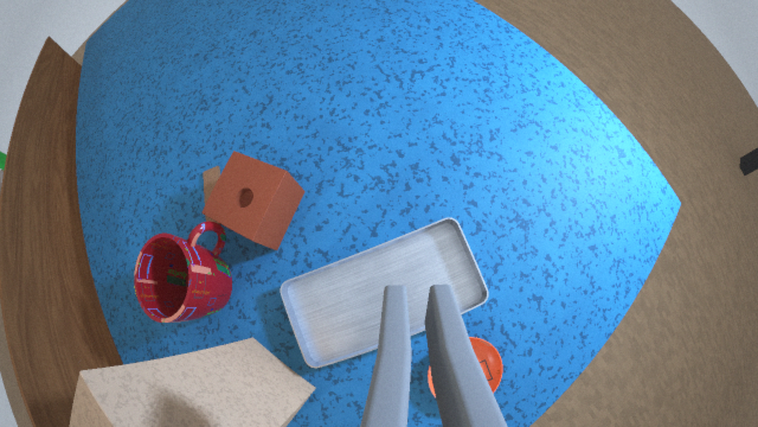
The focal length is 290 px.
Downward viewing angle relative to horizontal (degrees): 74 deg
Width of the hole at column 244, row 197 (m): 0.02 m
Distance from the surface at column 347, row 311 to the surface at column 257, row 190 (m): 0.16 m
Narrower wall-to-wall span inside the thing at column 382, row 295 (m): 0.09 m
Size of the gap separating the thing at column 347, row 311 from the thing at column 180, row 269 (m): 0.07 m
